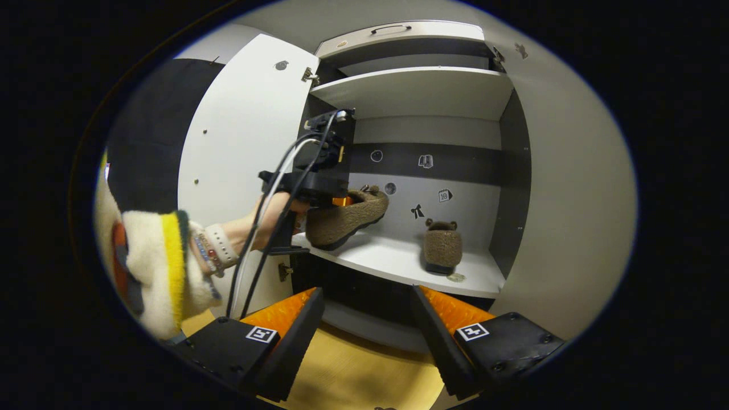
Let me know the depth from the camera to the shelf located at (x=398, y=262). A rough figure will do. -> Around 354 millimeters.
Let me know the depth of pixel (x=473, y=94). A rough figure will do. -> Around 296 millimeters.
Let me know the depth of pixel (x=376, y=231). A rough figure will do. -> Around 596 millimeters.
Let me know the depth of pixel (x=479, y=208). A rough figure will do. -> Around 454 millimeters.
